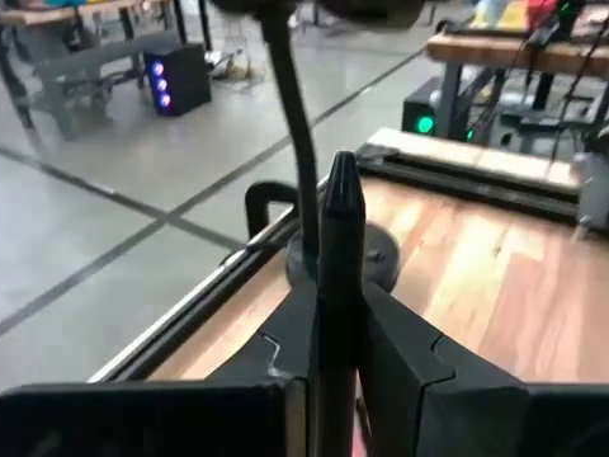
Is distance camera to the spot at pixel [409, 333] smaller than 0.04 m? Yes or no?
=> no
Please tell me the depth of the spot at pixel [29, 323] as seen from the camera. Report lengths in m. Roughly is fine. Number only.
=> 1.6
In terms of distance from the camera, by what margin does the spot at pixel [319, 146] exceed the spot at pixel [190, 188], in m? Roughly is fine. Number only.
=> 0.4
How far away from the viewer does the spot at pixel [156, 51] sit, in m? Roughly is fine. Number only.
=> 3.3
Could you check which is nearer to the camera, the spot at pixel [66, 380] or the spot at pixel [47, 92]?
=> spot at pixel [66, 380]
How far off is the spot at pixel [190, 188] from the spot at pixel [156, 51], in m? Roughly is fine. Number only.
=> 1.5
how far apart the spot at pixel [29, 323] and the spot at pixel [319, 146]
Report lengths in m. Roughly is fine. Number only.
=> 1.9
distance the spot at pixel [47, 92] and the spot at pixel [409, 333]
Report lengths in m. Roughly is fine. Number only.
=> 3.6
